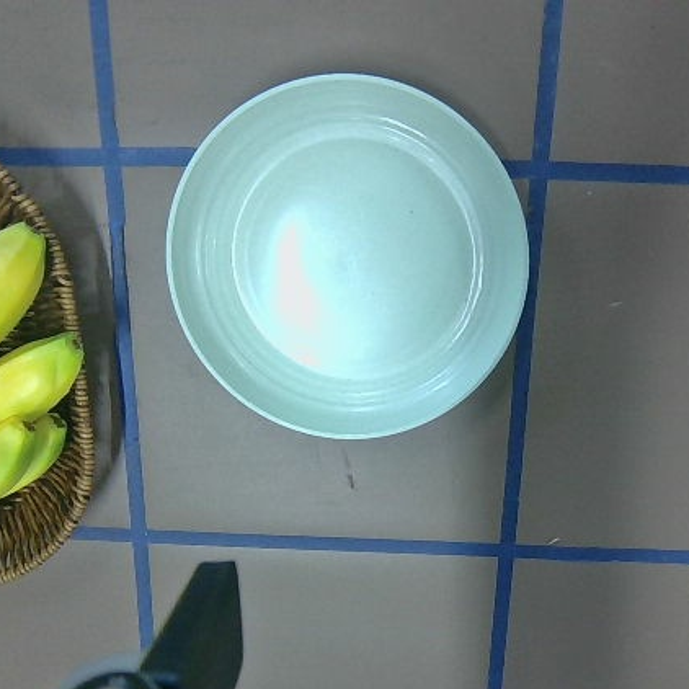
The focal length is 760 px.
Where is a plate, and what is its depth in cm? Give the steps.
Pixel: (346, 253)
Opposite edges: (346, 74), (346, 438)
Size in pixels = 438 − 74 = 364 px
Real size ≈ 19.7 cm
Depth = focal length × real size ÷ size in pixels = 760 × 19.7 ÷ 364 = 41.1 cm
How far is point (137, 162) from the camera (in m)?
0.426
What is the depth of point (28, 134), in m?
0.422
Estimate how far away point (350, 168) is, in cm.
41.7
